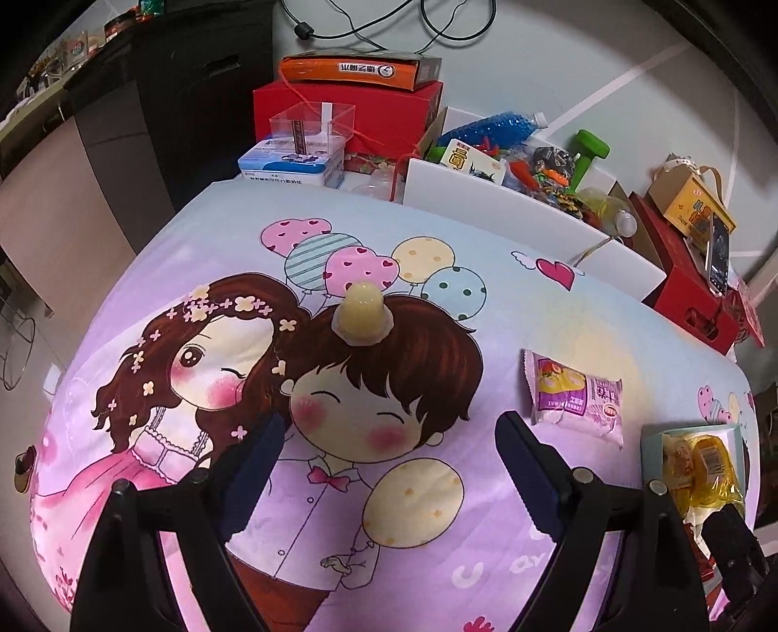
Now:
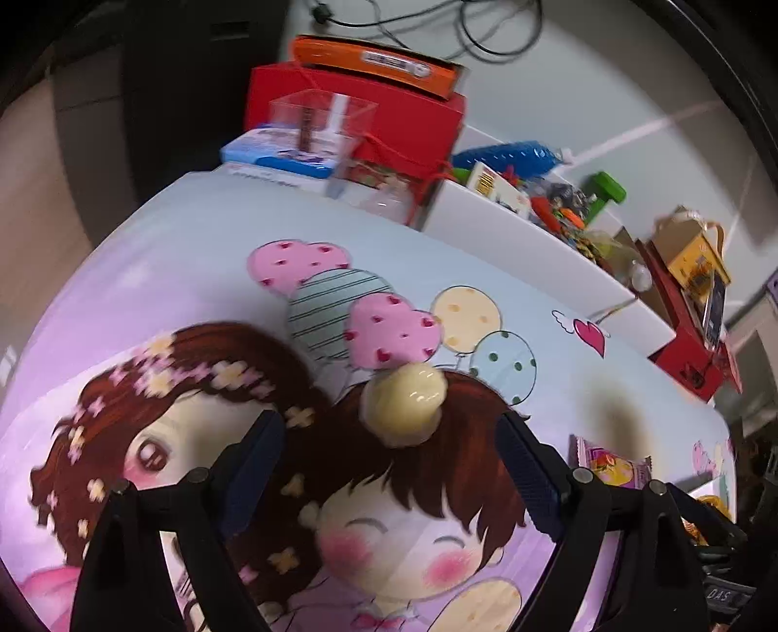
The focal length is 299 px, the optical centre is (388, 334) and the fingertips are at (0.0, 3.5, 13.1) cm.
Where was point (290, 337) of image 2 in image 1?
[286, 279]
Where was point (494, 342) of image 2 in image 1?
[445, 275]
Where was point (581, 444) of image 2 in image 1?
[529, 356]
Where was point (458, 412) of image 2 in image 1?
[406, 324]
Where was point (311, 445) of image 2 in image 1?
[294, 343]
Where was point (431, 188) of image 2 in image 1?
[403, 167]
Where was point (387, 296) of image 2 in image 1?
[357, 248]
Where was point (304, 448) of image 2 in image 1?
[289, 344]
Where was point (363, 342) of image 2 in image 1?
[336, 279]
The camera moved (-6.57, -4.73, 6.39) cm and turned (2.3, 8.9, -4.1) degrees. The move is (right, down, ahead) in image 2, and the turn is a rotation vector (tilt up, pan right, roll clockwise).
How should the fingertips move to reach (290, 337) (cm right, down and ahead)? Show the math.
Same point in image 1: (286, 279)
Lens distortion: too large to triangulate
Depth by eye ≈ 16.6 cm
Right of the camera ≈ -5.6 cm
Down from the camera ≈ 0.2 cm
Offset = (right, down, depth) − fingertips = (-5.6, 0.2, 16.6) − (0.0, 3.5, 13.1) = (-5.6, -3.3, 3.5) cm
Is that point where the fingertips would close? no
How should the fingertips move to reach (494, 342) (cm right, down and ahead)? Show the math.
Same point in image 1: (445, 275)
Lens distortion: small
Corrected for the turn = (445, 275) rotated by (-2.3, -8.9, 4.1) degrees = (401, 291)
Disparity in x = 401 − 494 = -93 px
Pixels from centre = 401 − 388 = 13 px
Depth = (focal length × move right − pixels from centre × move ahead) ÷ disparity = (299 × (-6.57) − 13 × 6.39) ÷ (-93) = (-1964.43 − 83.07) ÷ (-93) = -2047.5 ÷ (-93) = 22.0 cm
Right of the camera ≈ 8.2 cm
Down from the camera ≈ 0.6 cm
Offset = (right, down, depth) − fingertips = (8.2, 0.6, 22.0) − (0.0, 3.5, 13.1) = (8.2, -2.9, 8.9) cm
Is that point where the fingertips would close? no
